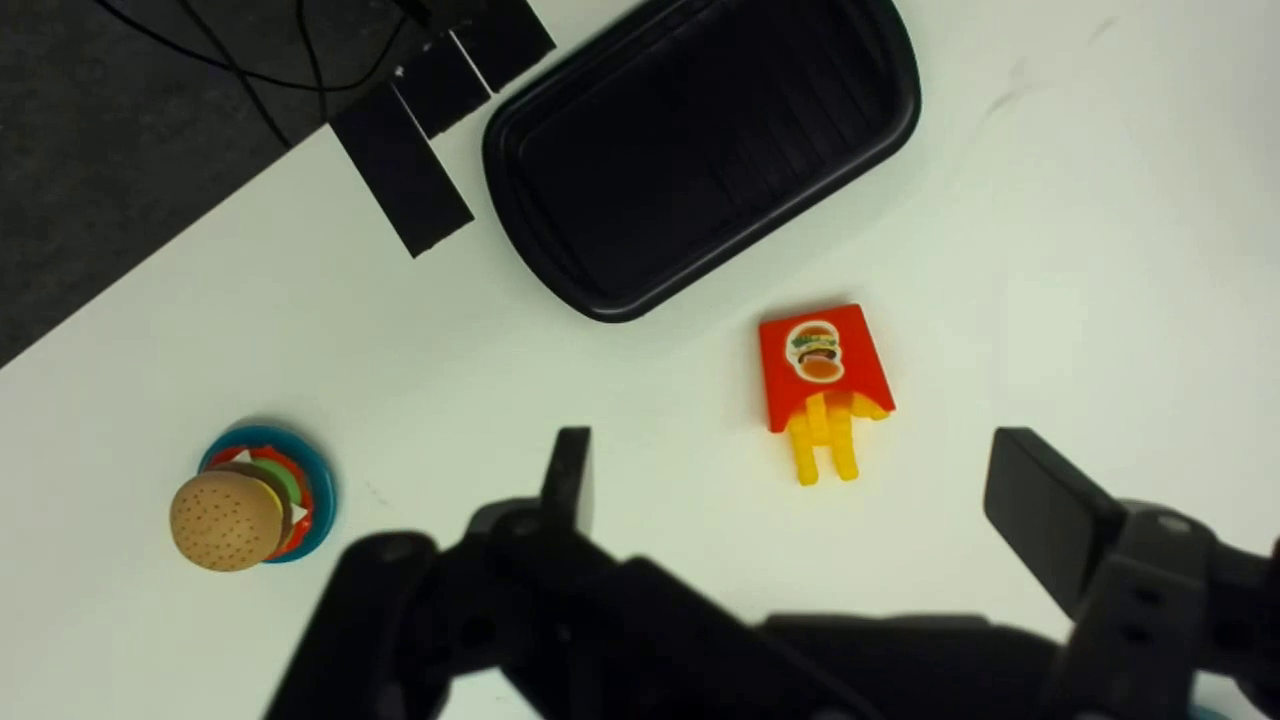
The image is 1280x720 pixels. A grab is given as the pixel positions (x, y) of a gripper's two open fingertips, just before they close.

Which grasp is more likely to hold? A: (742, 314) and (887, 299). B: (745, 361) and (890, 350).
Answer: B

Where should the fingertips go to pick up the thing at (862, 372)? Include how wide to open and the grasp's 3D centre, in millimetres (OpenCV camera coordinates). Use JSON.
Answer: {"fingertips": [[751, 404], [896, 386]], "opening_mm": 90, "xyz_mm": [113, 21, 462]}

